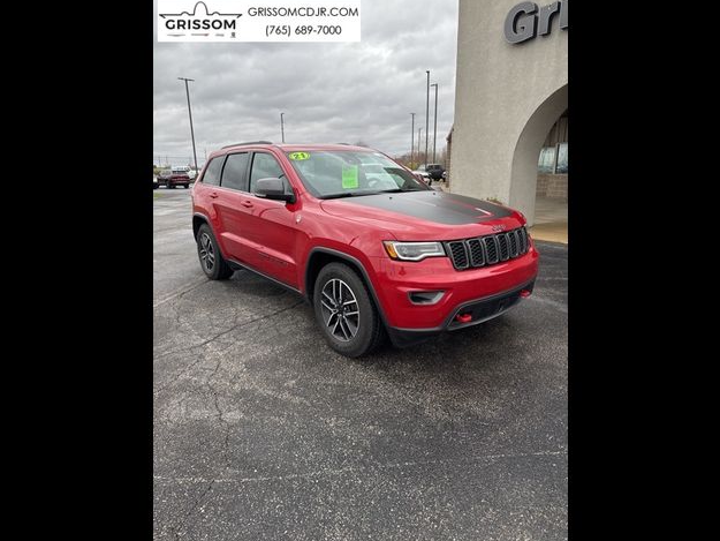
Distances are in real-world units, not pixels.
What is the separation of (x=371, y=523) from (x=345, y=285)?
5.72 feet

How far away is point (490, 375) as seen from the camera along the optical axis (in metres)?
3.05

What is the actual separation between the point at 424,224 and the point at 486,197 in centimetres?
753

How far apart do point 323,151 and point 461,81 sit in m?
7.24

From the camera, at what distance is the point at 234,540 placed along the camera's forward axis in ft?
5.66

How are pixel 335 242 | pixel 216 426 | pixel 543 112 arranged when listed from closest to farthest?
pixel 216 426 → pixel 335 242 → pixel 543 112

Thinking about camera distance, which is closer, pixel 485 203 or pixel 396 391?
pixel 396 391

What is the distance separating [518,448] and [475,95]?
9.20 m

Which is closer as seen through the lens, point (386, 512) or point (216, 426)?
point (386, 512)

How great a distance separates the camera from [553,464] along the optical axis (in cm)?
215

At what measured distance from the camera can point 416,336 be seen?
9.22 ft

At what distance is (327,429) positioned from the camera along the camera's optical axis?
8.06 ft

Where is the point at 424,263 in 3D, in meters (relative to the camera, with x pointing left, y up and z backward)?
(-0.43, 0.05, -2.74)

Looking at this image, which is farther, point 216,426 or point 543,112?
point 543,112

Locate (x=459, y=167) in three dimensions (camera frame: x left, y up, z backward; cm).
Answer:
(-249, 257, -1027)

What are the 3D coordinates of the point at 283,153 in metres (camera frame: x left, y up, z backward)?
(0.75, 1.15, -4.05)

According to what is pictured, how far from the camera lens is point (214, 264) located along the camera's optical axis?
18.0 feet

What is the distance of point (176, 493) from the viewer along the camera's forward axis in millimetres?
1998

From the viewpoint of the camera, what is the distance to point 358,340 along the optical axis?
3.15 meters

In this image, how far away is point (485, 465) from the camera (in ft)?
7.02

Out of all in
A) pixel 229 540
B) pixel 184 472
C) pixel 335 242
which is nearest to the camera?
pixel 229 540

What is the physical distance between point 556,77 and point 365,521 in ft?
29.4

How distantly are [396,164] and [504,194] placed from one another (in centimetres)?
558
